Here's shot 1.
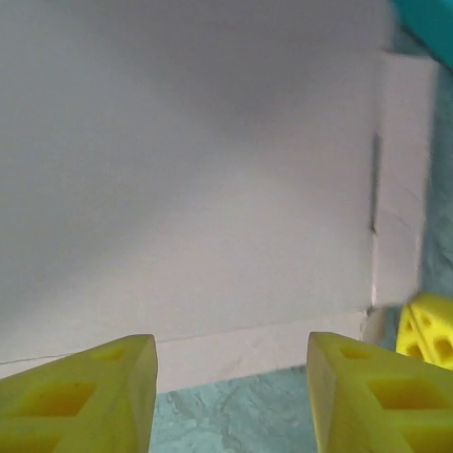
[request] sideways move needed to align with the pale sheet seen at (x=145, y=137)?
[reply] Left: 4.3 cm
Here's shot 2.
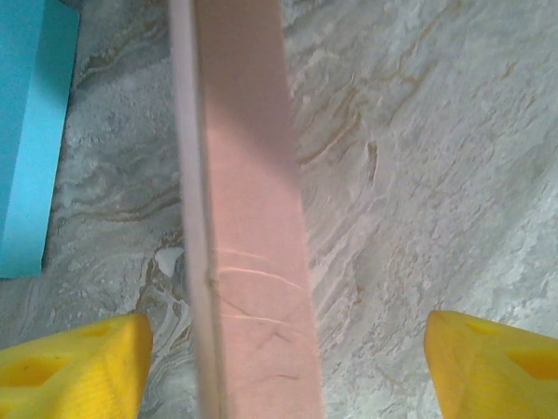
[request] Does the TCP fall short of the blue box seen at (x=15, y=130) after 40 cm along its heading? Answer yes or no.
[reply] No
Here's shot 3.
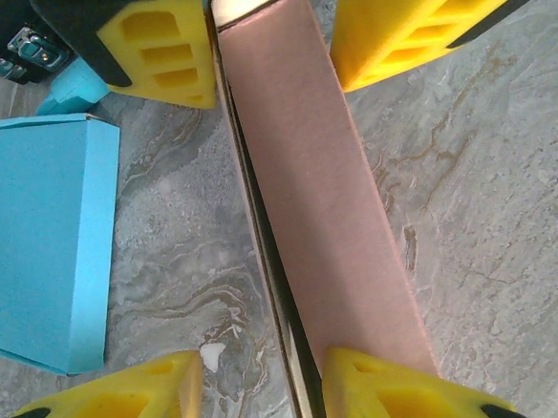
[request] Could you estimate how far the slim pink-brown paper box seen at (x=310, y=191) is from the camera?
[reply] 9.6 cm
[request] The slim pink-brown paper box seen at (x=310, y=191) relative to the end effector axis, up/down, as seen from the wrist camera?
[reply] Up: 3.9 cm
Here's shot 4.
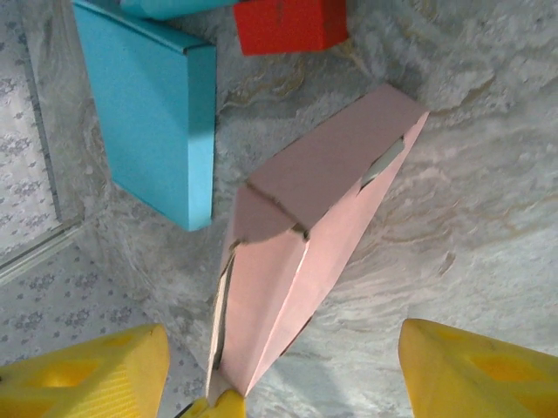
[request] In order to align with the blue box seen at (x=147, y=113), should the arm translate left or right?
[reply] Left
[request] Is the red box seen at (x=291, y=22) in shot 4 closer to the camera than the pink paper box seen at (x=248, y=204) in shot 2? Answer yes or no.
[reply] No
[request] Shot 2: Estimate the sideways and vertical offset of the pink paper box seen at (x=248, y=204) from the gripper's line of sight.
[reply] Left: 1.0 cm, then up: 2.9 cm
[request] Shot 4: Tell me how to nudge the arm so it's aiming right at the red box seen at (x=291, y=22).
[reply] Right: 0.6 cm, then up: 8.6 cm
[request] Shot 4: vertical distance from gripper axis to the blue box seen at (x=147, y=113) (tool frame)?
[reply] Up: 2.0 cm
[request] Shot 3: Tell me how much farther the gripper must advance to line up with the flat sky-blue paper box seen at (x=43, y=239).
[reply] 19.3 cm
